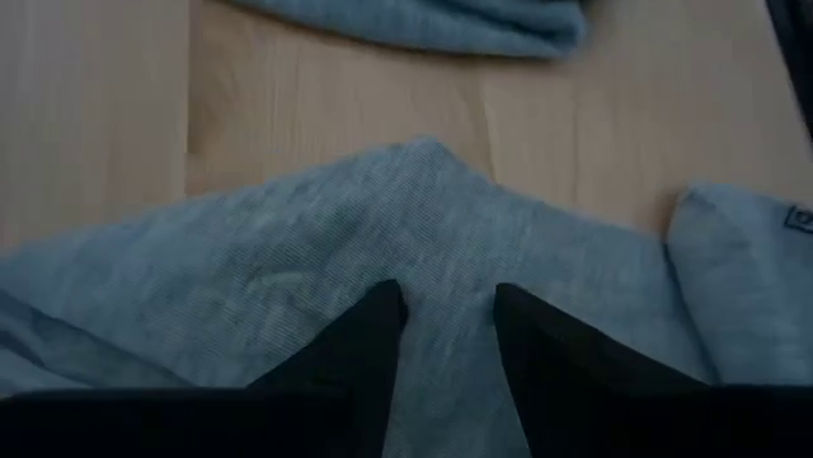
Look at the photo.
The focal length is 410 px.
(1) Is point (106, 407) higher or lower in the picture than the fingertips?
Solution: Lower.
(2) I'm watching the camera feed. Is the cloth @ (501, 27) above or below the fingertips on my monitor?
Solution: Above.
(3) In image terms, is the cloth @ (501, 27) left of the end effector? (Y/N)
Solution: N.
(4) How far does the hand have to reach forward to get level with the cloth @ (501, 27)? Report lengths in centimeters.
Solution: Around 3.1 centimeters.
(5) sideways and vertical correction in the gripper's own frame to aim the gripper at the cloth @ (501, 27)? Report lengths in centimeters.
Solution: Right: 1.5 centimeters and up: 7.0 centimeters.
